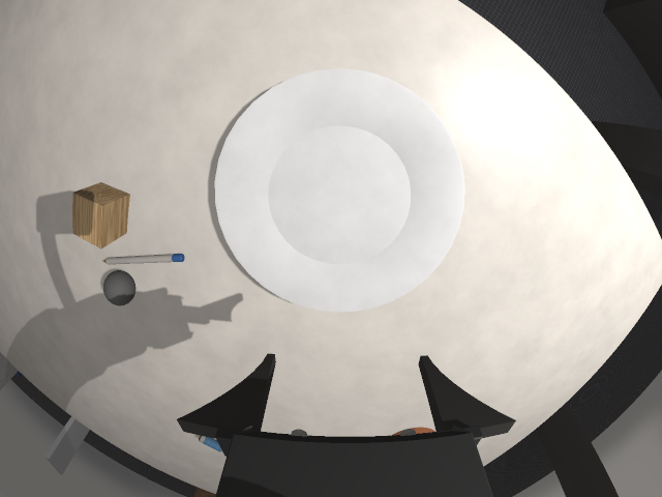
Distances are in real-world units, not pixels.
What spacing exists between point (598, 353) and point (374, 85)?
55.0 cm

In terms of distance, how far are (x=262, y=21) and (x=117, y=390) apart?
62.2cm

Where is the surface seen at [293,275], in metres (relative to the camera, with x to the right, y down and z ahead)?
(-0.037, 0.027, 0.284)

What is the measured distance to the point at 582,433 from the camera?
115.0 centimetres

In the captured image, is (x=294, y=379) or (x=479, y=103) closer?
(x=479, y=103)

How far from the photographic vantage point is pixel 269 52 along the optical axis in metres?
0.214

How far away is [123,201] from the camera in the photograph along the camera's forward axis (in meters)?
0.257

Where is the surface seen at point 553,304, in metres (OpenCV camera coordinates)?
(0.289, 0.073, 0.302)

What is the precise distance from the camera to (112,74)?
0.703 ft

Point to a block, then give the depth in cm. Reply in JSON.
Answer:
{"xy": [100, 213], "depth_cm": 22.5}

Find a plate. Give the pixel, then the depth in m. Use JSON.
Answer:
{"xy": [339, 189], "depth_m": 0.257}

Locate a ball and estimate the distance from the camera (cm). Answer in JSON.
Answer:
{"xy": [119, 288], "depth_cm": 27.4}

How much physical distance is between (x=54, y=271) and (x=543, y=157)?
2.178 feet

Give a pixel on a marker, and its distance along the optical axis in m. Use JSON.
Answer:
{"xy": [210, 442], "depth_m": 0.425}

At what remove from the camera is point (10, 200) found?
271mm

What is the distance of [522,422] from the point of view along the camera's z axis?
0.408m

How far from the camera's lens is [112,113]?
23.2cm

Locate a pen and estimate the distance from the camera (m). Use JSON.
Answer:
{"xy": [146, 259], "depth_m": 0.287}

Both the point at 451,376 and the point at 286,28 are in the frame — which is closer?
the point at 286,28

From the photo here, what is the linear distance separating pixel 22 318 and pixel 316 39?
2.468ft

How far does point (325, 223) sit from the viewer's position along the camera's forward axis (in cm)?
26.9

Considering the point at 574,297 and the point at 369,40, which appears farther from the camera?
the point at 574,297
